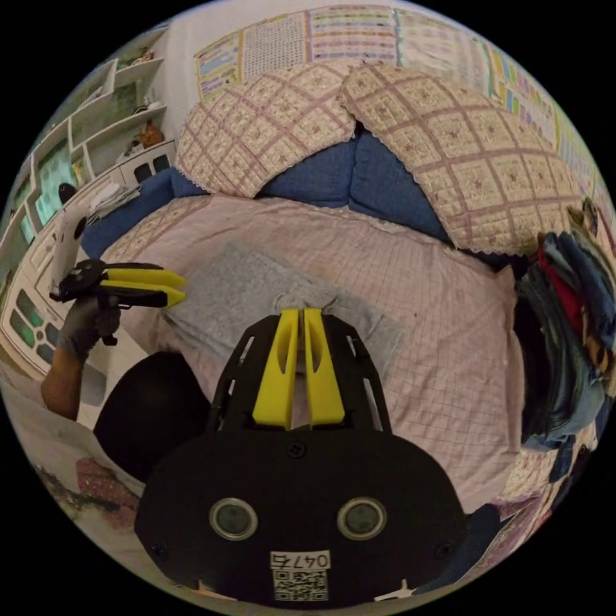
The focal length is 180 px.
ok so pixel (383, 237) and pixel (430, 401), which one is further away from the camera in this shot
pixel (383, 237)
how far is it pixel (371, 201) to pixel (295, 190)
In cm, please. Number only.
30.9
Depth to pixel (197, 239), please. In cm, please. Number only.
54.5
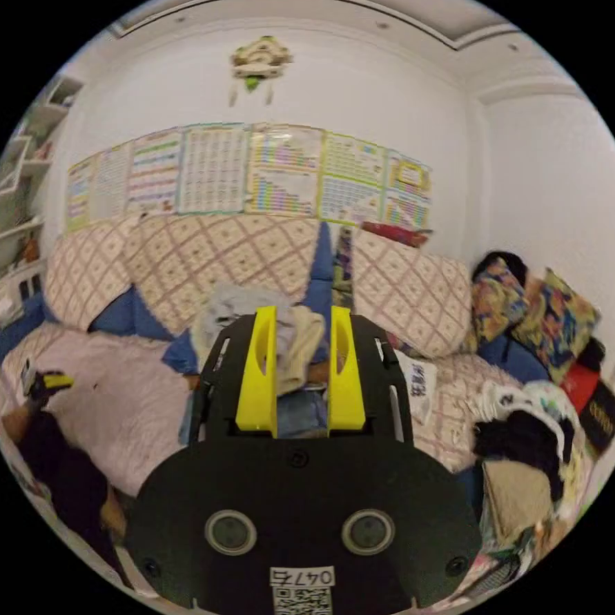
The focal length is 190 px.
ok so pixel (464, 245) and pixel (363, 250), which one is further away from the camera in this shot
pixel (464, 245)
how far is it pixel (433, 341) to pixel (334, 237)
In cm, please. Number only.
78.4
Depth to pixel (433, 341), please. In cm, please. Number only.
92.6
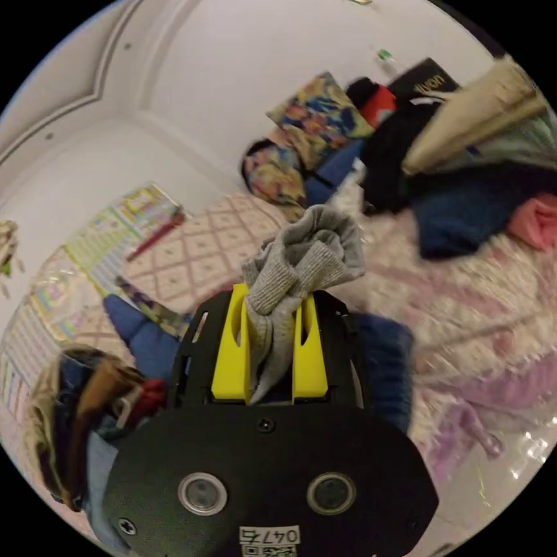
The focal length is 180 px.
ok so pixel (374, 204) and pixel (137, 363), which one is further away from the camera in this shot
pixel (137, 363)
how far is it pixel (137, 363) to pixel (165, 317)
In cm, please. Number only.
23.6
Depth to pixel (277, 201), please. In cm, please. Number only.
128.4
